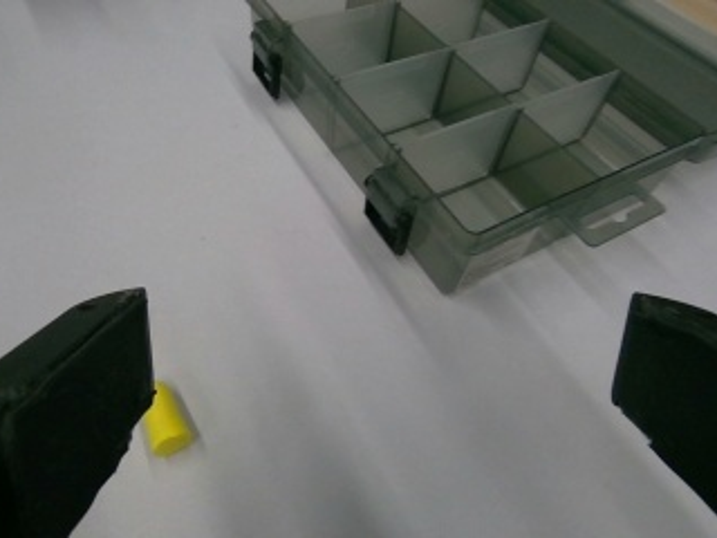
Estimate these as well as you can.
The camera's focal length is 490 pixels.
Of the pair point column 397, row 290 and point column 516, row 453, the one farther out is point column 397, row 290.
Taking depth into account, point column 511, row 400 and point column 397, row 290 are 6.0 cm apart.
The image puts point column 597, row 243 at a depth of 17.8 cm.
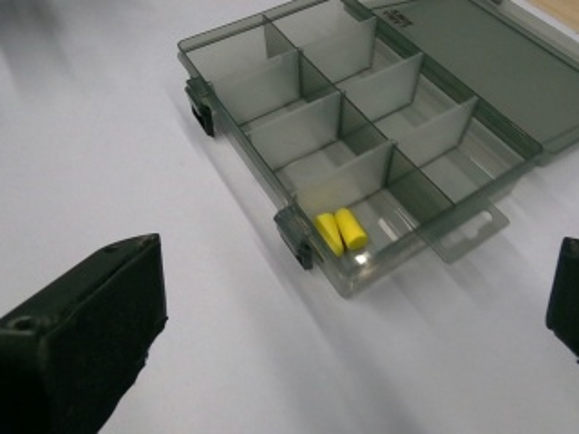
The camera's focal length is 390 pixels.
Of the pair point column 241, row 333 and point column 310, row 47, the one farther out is point column 310, row 47.
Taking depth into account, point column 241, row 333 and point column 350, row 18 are 23.7 cm apart.
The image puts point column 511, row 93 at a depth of 27.4 cm.
